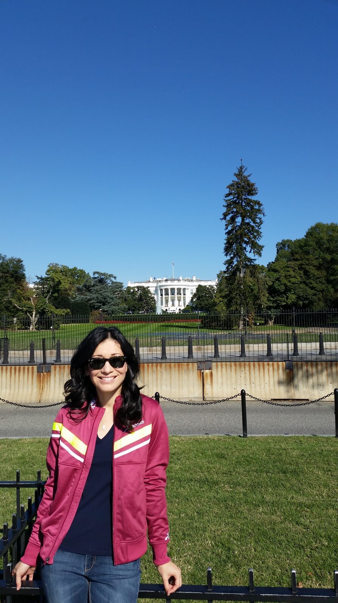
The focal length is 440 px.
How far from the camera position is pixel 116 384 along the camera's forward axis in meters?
2.56

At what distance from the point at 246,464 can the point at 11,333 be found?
1311cm

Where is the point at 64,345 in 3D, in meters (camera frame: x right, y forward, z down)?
(-3.96, 16.62, 1.68)

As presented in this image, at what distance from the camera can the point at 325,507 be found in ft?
17.4

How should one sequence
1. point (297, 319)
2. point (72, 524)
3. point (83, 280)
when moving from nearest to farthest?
point (72, 524), point (297, 319), point (83, 280)

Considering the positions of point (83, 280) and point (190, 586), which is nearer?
point (190, 586)

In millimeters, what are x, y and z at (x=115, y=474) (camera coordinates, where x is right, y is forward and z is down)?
(-273, 2254, 884)

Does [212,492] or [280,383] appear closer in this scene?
[212,492]

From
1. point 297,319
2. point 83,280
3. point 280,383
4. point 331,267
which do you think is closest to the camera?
point 280,383

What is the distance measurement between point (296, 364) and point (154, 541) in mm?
12139

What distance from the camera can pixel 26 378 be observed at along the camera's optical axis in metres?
14.2

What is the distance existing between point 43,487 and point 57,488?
1421 mm

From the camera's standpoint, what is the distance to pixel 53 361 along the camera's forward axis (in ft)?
49.2

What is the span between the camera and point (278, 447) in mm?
7934

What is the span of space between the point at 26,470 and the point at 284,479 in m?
3.88

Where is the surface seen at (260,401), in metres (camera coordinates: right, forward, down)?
(2.76, 13.33, 3.04)

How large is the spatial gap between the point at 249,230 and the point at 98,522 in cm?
3912

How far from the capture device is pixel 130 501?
7.39 feet

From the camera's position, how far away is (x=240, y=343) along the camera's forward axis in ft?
52.0

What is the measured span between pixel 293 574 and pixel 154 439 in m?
0.93

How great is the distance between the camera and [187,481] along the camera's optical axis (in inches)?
248

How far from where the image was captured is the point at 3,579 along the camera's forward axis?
2447mm
